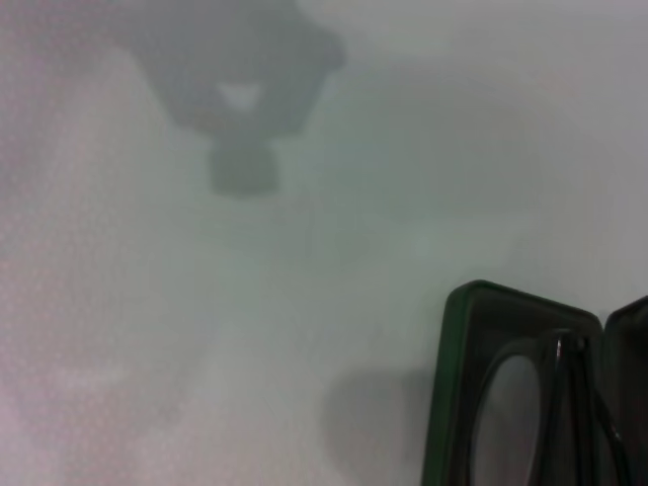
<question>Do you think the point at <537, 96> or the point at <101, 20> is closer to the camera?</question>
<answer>the point at <101, 20></answer>
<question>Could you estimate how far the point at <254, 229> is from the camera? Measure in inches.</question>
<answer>9.3 inches</answer>
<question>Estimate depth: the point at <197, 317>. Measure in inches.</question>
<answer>8.8 inches</answer>
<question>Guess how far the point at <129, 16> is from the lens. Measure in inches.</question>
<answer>9.4 inches</answer>
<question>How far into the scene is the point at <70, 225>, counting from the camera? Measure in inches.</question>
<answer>8.5 inches</answer>
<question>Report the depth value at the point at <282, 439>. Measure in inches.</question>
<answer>8.8 inches</answer>
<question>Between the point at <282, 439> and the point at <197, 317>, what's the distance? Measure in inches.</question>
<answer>2.1 inches</answer>
